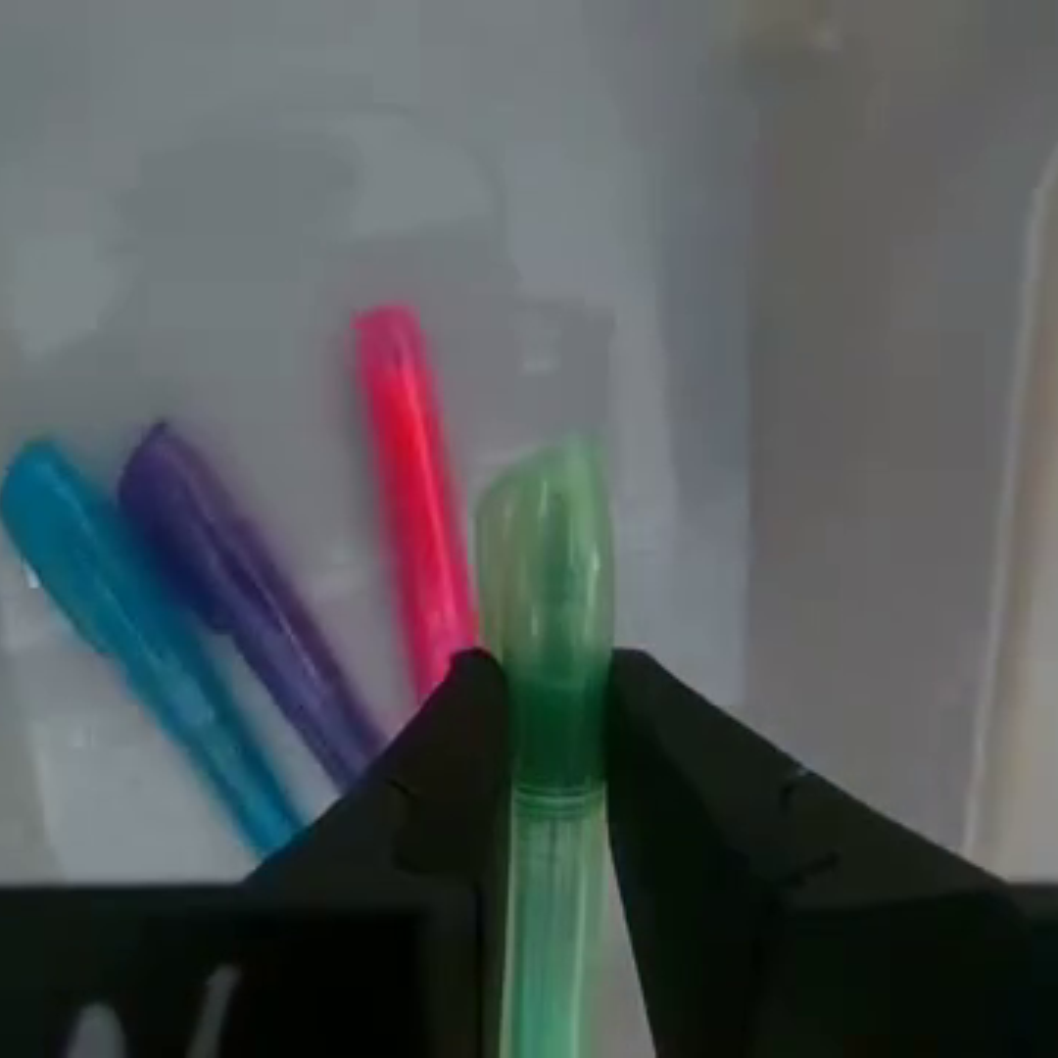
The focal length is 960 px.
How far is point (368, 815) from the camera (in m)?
0.067
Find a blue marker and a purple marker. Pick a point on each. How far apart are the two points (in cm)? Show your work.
Blue marker: pixel (72, 539), depth ≈ 14.2 cm
Purple marker: pixel (221, 571), depth ≈ 14.8 cm
Gap across the image ≈ 2.1 cm
Depth gap = 14.8 - 14.2 = 0.6 cm
Distance = sqrt(gap across the image^2 + depth gap^2) = sqrt(2.1^2 + 0.6^2) = 2.2 cm
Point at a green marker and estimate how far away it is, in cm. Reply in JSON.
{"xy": [556, 909], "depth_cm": 10.2}
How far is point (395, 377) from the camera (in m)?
0.144
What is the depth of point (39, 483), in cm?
13.9
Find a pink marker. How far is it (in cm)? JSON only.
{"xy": [392, 348], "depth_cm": 14.5}
